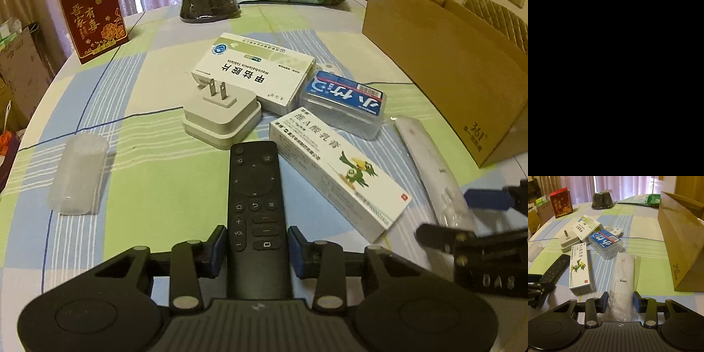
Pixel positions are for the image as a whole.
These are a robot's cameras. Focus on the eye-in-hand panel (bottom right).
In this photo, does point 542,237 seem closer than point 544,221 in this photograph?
Yes

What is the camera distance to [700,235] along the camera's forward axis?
0.088 metres

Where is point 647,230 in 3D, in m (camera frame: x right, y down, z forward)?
(0.102, -0.111, 0.308)

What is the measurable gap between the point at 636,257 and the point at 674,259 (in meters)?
0.086

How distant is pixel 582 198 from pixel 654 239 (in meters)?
1.505

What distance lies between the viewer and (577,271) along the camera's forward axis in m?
0.176

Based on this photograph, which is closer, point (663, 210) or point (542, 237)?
point (663, 210)

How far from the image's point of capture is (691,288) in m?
0.147

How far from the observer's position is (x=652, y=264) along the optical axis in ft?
0.695

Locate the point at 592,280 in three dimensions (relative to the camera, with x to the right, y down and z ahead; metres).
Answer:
(-0.046, 0.031, 0.194)

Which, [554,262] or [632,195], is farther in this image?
[632,195]

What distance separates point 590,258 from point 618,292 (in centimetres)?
13.0

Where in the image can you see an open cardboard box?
(689, 241)

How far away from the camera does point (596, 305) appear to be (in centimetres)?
9.2

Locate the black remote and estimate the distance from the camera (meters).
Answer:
[555, 268], 0.203 meters

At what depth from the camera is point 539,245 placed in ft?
1.013

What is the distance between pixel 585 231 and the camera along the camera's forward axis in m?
0.266

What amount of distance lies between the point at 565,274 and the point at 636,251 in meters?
0.175

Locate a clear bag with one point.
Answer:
(624,270)

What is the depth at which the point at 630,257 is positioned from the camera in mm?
192
